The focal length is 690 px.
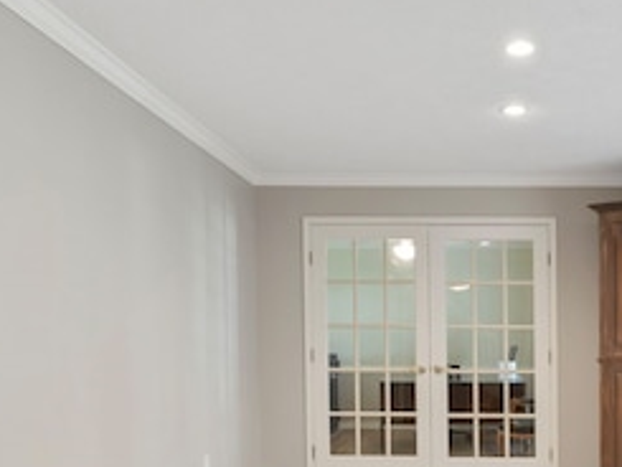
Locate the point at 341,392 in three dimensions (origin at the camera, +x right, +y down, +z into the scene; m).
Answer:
(0.25, 1.25, 5.42)

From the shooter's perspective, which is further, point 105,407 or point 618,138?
point 618,138

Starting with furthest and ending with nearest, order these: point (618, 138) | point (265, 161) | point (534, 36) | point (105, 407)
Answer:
1. point (265, 161)
2. point (618, 138)
3. point (105, 407)
4. point (534, 36)

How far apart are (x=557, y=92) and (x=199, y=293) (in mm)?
2452

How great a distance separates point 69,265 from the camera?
3.21m

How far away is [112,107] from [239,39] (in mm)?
807

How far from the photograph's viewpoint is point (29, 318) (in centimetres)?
292

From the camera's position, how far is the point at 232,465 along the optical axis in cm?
492

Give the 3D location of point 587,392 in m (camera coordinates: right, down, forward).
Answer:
(2.12, 1.21, 4.91)

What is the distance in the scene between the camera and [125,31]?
3.28 meters

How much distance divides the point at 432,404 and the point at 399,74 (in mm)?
2774

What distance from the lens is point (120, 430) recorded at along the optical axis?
3.49m

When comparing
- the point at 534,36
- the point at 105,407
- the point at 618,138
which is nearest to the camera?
the point at 534,36

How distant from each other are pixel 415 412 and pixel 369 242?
1.38m

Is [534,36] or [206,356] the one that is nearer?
[534,36]

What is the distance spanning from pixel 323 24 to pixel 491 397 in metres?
3.25

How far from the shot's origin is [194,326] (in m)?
4.45

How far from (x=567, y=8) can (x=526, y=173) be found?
2.61 metres

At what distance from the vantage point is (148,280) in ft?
12.8

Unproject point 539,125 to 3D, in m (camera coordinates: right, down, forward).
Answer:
(1.35, -0.63, 4.00)

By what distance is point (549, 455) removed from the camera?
4900mm

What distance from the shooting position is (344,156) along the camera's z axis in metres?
5.00

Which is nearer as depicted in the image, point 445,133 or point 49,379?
point 49,379
